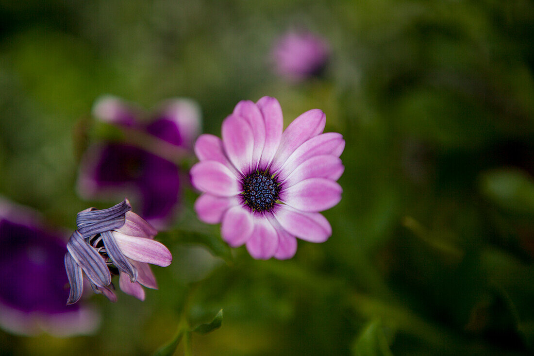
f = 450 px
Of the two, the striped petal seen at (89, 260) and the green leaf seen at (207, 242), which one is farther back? green leaf
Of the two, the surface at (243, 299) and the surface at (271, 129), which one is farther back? surface at (243, 299)
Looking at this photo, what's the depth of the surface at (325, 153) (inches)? 5.9
